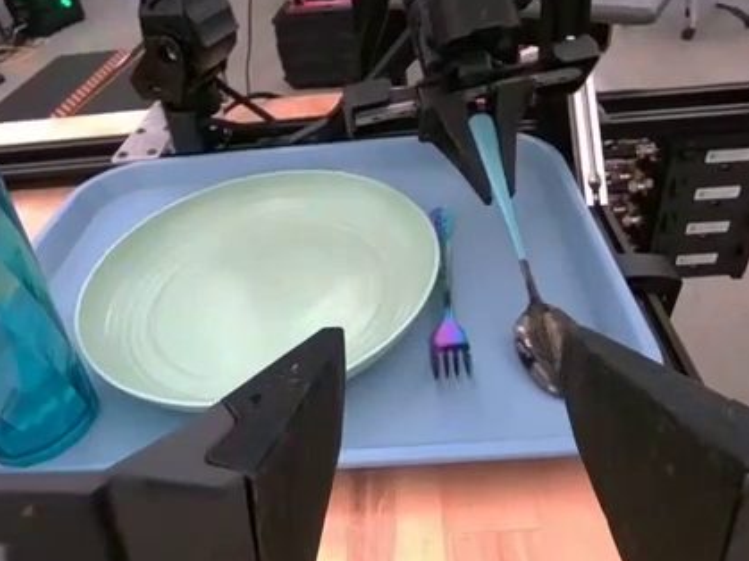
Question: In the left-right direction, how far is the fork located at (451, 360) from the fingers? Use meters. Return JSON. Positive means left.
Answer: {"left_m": -0.025}

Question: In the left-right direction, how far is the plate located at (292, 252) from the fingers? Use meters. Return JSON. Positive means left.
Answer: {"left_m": 0.091}

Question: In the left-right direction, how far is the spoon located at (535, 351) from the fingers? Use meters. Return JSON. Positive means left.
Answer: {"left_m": -0.075}

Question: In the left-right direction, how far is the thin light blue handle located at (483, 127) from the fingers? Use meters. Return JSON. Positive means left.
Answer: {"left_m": -0.052}

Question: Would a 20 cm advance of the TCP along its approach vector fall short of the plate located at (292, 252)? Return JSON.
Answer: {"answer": true}

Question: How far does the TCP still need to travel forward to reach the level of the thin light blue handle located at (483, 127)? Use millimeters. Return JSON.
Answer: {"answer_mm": 319}

